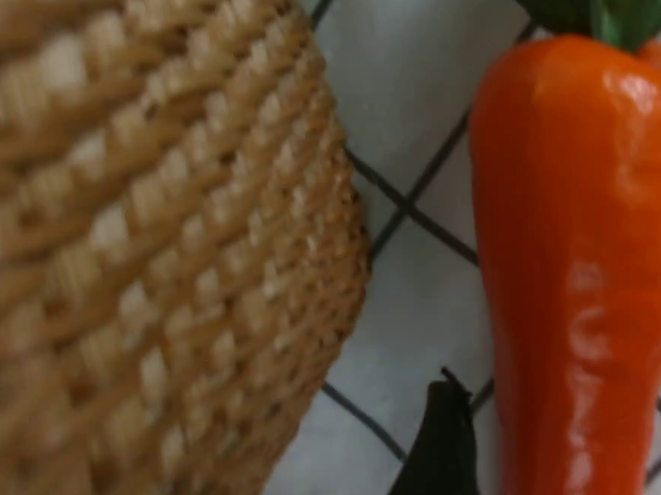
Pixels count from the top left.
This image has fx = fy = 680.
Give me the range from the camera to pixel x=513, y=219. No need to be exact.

roughly 0.11 m

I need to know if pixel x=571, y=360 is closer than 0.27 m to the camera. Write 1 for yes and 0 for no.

1

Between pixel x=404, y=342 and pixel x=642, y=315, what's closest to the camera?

pixel x=642, y=315

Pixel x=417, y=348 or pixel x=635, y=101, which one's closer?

pixel x=635, y=101

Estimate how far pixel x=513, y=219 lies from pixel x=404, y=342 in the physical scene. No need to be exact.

roughly 0.05 m

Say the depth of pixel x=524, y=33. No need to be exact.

roughly 0.14 m

